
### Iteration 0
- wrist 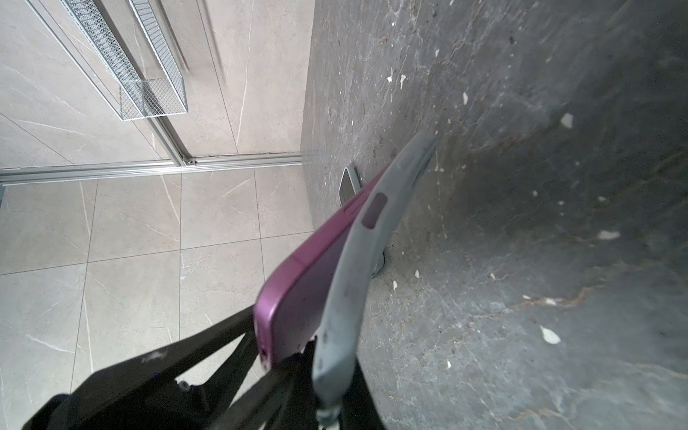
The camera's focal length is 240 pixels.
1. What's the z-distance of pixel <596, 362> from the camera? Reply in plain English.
Around 10.4 centimetres.
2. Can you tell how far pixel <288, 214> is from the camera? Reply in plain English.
The camera is 87.9 centimetres from pixel <288, 214>.
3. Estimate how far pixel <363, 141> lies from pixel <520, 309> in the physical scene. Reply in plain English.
Approximately 23.9 centimetres.

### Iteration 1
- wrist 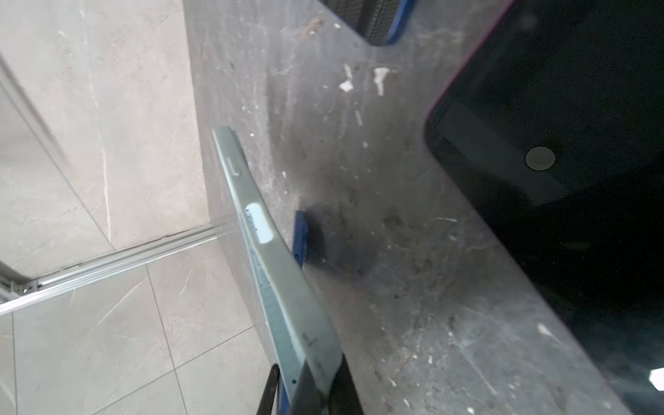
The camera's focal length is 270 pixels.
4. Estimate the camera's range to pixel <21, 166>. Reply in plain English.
It's 40.8 centimetres away.
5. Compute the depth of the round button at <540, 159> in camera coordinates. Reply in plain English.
The camera is 7.5 centimetres from the round button at <540, 159>.

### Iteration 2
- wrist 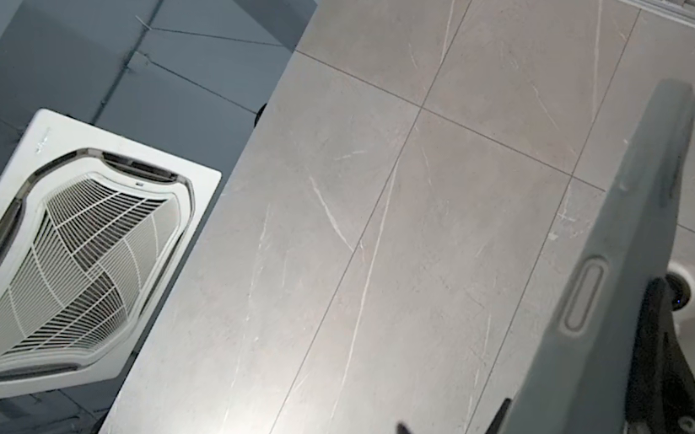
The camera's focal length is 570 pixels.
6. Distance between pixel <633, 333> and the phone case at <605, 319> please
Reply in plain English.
4.9 centimetres or so.
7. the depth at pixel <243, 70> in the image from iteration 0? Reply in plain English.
I'd say 59.9 centimetres.
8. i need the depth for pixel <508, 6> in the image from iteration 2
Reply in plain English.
Its depth is about 82.5 centimetres.
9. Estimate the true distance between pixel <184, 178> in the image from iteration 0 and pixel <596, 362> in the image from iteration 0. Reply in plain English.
About 99.6 centimetres apart.
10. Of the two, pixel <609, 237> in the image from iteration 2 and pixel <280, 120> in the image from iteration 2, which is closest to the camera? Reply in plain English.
Closer: pixel <609, 237> in the image from iteration 2
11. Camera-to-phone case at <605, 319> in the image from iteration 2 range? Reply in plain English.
Somewhere near 11.0 centimetres.
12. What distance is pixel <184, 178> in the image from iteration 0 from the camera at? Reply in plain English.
Looks like 85.5 centimetres.
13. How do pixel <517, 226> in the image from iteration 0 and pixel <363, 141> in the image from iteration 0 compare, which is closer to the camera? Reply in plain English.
The nearer one is pixel <517, 226> in the image from iteration 0.
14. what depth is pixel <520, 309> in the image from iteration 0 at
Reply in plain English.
13.4 centimetres.
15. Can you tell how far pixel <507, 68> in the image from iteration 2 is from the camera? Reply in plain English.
It's roughly 81.5 centimetres from the lens.
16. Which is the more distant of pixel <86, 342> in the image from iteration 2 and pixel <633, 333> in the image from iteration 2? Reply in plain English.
I'd go with pixel <86, 342> in the image from iteration 2.
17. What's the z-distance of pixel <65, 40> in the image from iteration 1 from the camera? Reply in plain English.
Depth: 33.4 centimetres.
